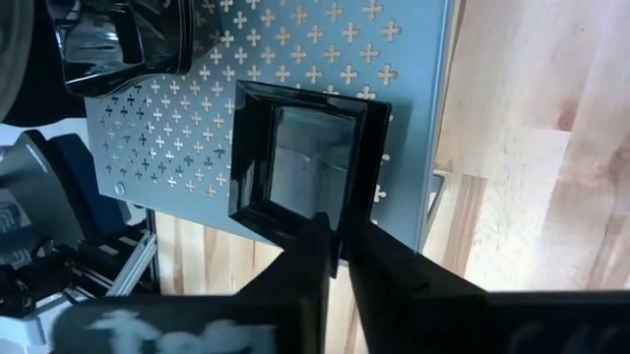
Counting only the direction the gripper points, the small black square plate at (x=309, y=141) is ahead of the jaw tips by 4 cm.
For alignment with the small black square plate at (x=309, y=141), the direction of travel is left.
